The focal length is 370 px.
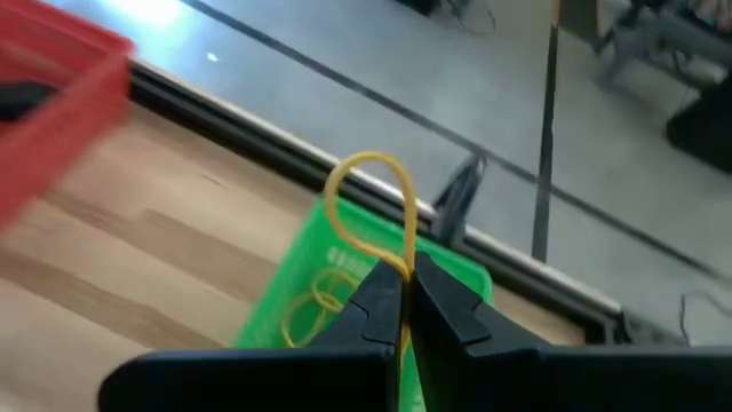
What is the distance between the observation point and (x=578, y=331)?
28.9cm

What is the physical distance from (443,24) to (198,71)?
1.681 m

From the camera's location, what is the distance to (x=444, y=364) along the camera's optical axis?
0.067 metres

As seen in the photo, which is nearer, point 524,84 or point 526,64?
point 524,84

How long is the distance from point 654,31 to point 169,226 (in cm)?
334.8

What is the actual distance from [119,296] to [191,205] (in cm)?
7.0

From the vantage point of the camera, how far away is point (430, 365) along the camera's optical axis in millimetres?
77

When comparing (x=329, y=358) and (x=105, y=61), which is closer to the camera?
(x=329, y=358)

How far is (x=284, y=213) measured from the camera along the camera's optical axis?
0.267m

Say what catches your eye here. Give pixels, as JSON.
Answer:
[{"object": "yellow rubber band", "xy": [378, 212]}]

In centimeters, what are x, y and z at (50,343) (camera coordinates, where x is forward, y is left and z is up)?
(18.2, 15.9, -6.8)

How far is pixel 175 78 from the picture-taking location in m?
0.283

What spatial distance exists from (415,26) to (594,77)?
1547 mm

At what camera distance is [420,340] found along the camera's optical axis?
3.32 inches

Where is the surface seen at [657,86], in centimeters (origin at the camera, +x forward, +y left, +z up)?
(317.3, -245.2, 103.0)

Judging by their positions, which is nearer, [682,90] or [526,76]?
[526,76]

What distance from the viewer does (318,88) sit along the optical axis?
1.707 meters

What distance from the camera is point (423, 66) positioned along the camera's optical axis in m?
2.120
